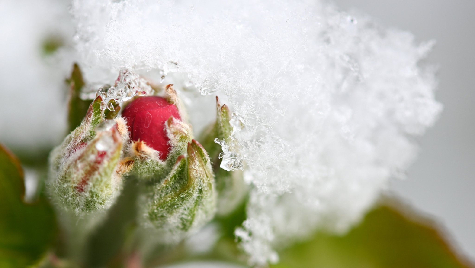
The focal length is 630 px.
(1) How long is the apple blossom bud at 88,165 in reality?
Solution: Probably 0.010 metres.
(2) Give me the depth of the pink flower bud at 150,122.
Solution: That's 0.056 metres.
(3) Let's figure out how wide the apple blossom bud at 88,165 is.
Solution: Probably around 0.006 metres.
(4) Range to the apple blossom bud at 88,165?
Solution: Its depth is about 0.055 metres.
